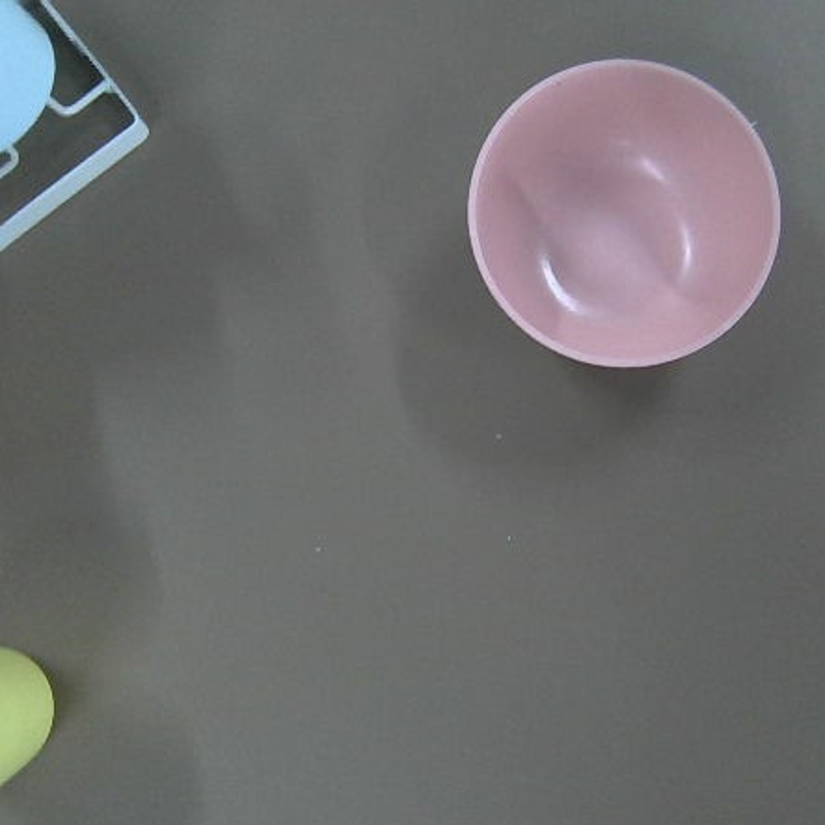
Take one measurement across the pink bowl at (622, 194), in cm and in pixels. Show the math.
Actual size ≈ 13.9 cm
Edge pixels: (468, 213), (779, 213)
Size in pixels = 779 − 468 = 311 px
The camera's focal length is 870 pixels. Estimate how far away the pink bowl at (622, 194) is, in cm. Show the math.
Depth = focal length × actual size / size in pixels = 870 × 13.9 / 311 = 38.9 cm
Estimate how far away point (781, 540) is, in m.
0.421
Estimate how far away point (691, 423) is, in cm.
43.1
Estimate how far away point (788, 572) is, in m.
0.418
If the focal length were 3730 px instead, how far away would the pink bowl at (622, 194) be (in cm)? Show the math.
Depth = focal length × actual size / size in pixels = 3730 × 13.9 / 311 = 166.7 cm
